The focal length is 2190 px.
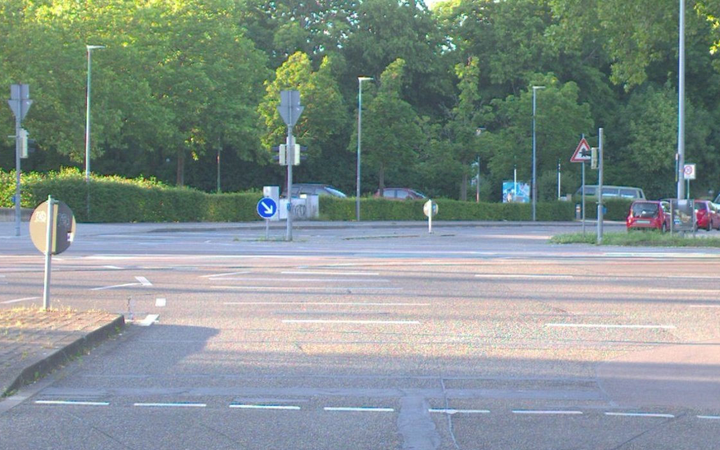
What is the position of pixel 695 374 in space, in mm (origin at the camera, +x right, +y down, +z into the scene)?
(3024, 1340, 19691)

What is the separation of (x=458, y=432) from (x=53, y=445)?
9.45ft

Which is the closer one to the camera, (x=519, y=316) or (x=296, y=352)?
(x=296, y=352)

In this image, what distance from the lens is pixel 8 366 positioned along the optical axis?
1747cm

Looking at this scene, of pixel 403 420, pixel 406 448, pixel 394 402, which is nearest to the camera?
pixel 406 448

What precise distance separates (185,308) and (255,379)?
30.6 ft

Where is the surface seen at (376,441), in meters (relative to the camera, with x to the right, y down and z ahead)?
(0.10, 1.38, 14.13)

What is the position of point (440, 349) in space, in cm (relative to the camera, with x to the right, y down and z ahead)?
(80, 123, 2174)

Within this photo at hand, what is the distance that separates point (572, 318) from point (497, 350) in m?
4.30

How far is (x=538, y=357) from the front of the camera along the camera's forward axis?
2102 cm

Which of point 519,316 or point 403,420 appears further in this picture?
point 519,316

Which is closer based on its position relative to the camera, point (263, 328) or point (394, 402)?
point (394, 402)

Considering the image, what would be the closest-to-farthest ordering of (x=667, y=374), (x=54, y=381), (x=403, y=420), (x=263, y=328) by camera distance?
(x=403, y=420)
(x=54, y=381)
(x=667, y=374)
(x=263, y=328)

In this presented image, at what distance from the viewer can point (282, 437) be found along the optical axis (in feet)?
46.8

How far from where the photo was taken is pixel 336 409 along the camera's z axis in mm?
16136

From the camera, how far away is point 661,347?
74.7 ft

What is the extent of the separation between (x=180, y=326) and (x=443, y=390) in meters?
7.02

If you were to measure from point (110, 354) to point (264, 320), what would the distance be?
475cm

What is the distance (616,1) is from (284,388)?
5454 centimetres

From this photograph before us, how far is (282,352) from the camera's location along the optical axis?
68.5 feet

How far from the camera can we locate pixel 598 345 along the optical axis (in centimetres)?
2300

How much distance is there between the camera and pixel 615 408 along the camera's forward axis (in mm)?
16583

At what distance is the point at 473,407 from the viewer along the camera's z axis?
16.3 meters
